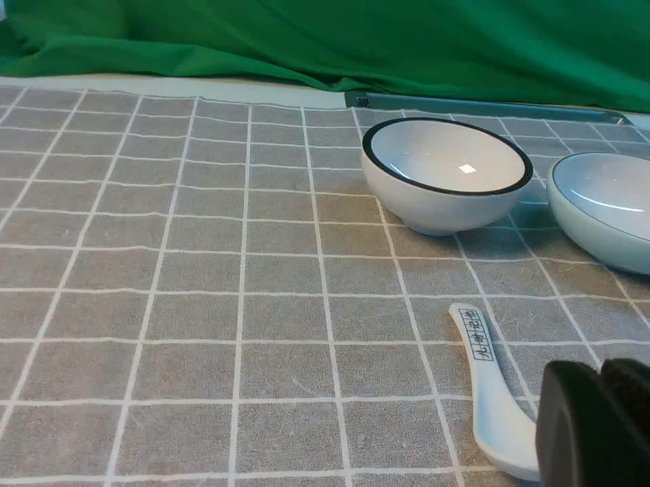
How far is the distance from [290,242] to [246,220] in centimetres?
3.7

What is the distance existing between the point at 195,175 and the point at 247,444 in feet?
0.790

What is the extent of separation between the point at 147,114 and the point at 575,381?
0.489 meters

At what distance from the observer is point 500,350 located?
0.329 meters

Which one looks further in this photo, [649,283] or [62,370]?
[649,283]

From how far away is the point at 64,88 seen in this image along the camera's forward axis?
1.832ft

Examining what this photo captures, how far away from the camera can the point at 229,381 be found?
296 mm

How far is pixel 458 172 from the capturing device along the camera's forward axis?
442 mm

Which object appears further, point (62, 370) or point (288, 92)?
point (288, 92)

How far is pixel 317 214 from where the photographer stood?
42.7 centimetres

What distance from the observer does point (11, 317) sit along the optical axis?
31.9 cm

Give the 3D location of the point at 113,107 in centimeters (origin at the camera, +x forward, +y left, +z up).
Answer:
(53.5, 18.0, 11.6)

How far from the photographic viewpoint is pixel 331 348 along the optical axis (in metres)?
0.319

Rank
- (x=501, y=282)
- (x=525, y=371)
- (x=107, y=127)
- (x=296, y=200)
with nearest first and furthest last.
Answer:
1. (x=525, y=371)
2. (x=501, y=282)
3. (x=296, y=200)
4. (x=107, y=127)

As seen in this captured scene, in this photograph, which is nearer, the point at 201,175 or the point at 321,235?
the point at 321,235

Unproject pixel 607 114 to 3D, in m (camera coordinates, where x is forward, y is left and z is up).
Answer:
(0.639, -0.299, 0.137)

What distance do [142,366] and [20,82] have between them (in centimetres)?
37.7

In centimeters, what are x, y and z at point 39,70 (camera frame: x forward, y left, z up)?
(57.0, 25.7, 15.6)

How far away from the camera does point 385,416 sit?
0.285m

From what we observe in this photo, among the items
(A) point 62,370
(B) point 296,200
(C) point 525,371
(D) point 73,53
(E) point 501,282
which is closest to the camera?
(A) point 62,370

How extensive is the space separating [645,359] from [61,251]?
13.35 inches

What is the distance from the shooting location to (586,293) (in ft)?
1.243

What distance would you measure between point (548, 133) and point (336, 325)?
1.173 ft
